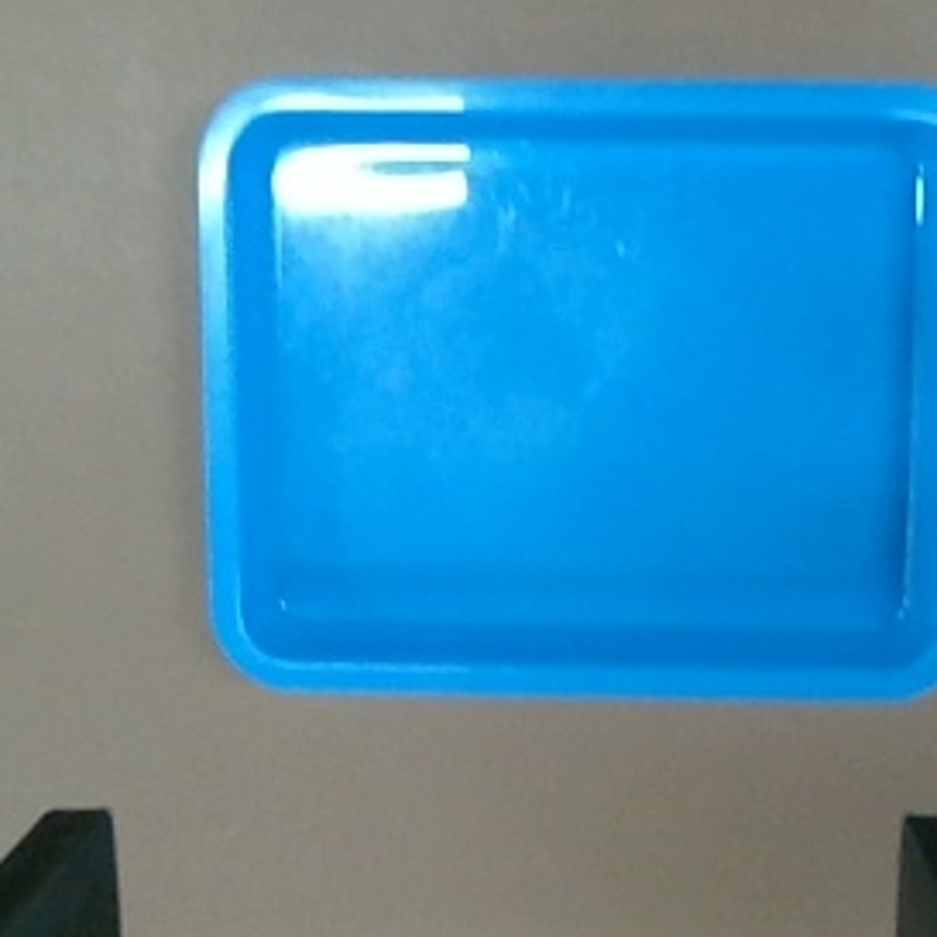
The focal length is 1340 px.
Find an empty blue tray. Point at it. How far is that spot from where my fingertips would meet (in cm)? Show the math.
Where the fingertips would meet: pixel (507, 888), depth ≈ 16.4 cm
Empty blue tray: pixel (598, 389), depth ≈ 59.7 cm
Forward = object depth − fingertip depth = 59.7 − 16.4 = 43.3 cm
Right of the fingertips ≈ 1.4 cm
Down from the fingertips ≈ -6.0 cm
Distance = √(forward² + right² + down²) = √(43.3² + 1.4² + (-6.0)²) = 43.7 cm
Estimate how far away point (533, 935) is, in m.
0.630
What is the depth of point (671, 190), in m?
0.586
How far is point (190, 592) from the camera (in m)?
0.610
